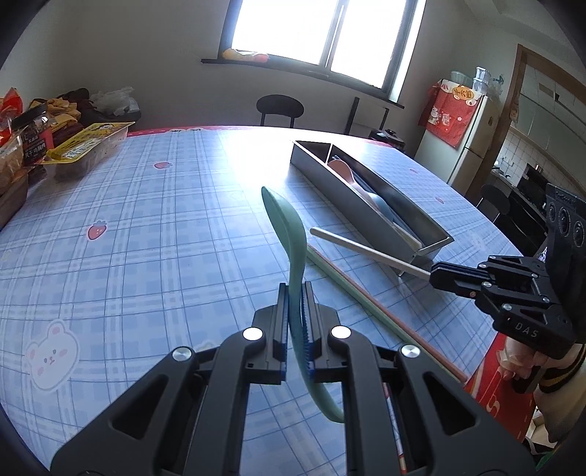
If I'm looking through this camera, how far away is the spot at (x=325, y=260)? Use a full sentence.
The spot at (x=325, y=260) appears at a camera distance of 0.207 m.
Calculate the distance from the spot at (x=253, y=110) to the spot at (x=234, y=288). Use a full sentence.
Going straight from the spot at (x=253, y=110) to the spot at (x=234, y=288) covers 1.231 m.
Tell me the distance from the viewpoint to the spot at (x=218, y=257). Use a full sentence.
The spot at (x=218, y=257) has a depth from the camera of 0.188 m.
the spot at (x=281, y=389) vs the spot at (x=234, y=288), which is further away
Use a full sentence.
When the spot at (x=281, y=389) and the spot at (x=234, y=288) are compared by camera distance, the farther is the spot at (x=234, y=288).
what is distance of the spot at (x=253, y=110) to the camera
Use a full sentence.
From the look of it, the spot at (x=253, y=110) is 1.129 m from the camera.
